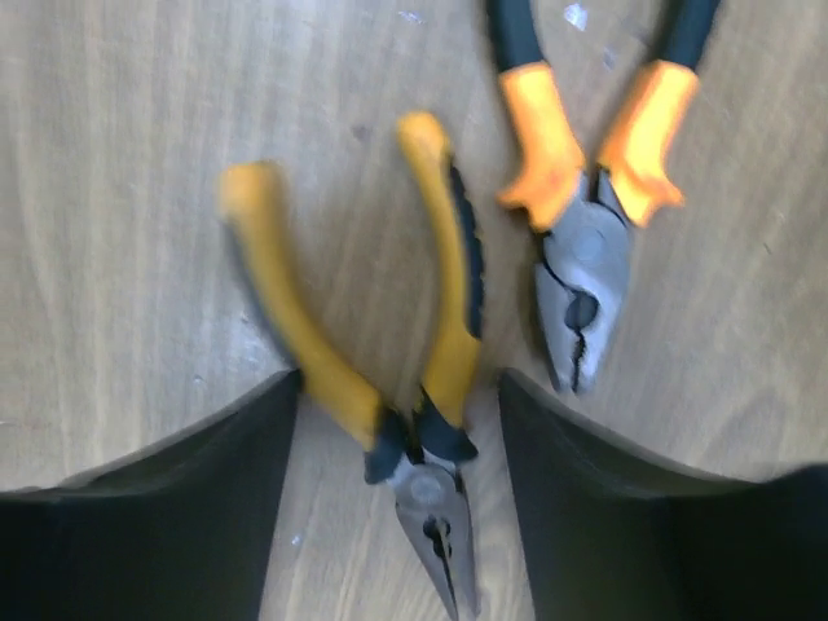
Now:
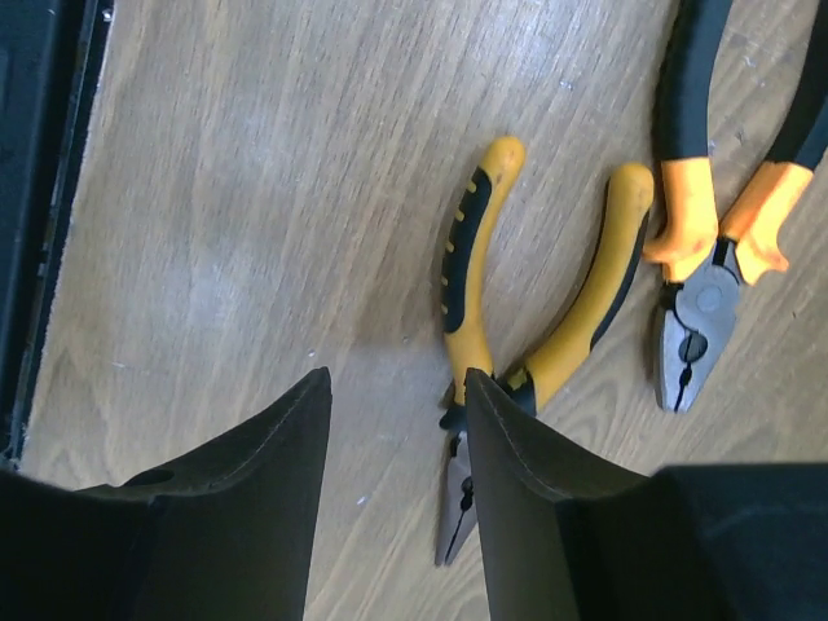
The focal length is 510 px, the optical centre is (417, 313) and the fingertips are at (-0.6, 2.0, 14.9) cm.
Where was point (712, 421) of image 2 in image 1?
[692, 394]
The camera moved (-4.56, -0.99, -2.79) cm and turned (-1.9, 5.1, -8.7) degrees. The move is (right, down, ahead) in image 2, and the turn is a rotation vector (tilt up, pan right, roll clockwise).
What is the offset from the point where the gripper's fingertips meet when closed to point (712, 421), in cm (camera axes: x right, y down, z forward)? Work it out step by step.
Same point in image 1: (692, 394)
Lens distortion: small
Corrected for the turn = (692, 394) rotated by (1.9, -5.1, 8.7) degrees = (622, 409)
Shift in x = 622 - 712 = -90 px
Pixels from centre = 622 - 417 = 205 px
Depth = (focal length * move right - pixels from centre * move ahead) / shift = (510 * (-4.56) - 205 * (-2.79)) / (-90) = (-2325.6 - (-571.95)) / (-90) = -1753.65 / (-90) = 19.5 cm
Right of the camera ≈ 11.4 cm
Down from the camera ≈ 4.2 cm
Offset = (right, down, depth) - fingertips = (11.4, 4.2, 19.5) - (-0.6, 2.0, 14.9) = (12.0, 2.2, 4.6) cm
Would the fingertips close on that exact spot? no
